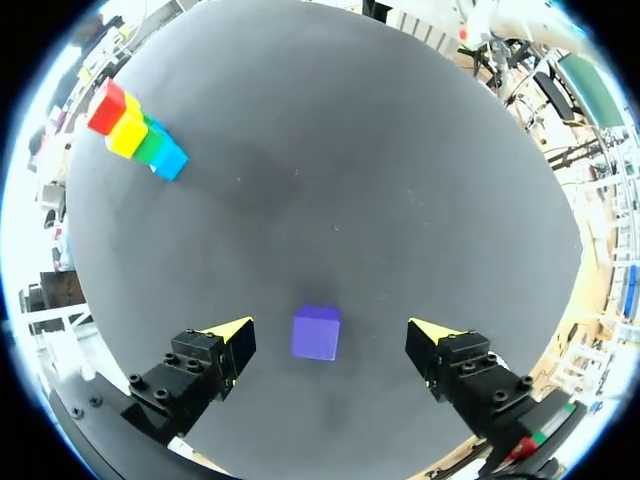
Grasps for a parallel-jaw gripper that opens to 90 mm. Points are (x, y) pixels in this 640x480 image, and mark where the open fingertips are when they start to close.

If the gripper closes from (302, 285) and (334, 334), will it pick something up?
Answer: No

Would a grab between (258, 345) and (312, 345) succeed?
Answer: No

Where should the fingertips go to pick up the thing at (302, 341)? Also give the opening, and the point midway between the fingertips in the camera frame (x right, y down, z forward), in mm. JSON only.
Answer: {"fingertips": [[284, 324], [352, 330]], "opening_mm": 53, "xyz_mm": [-9, 63, 151]}

